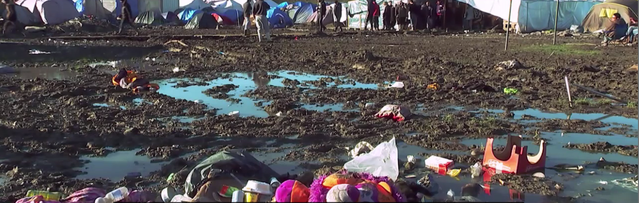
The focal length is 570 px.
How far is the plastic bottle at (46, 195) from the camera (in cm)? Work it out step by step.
Edge pixels: (26, 193), (62, 196)
Physical span ~ 23.9 cm
Span in the image = sqrt((62 - 26)**2 + (196 - 193)**2) = 36 px
Depth = focal length * physical span / span in the image = 570 * 23.9 / 36 = 378.4 cm
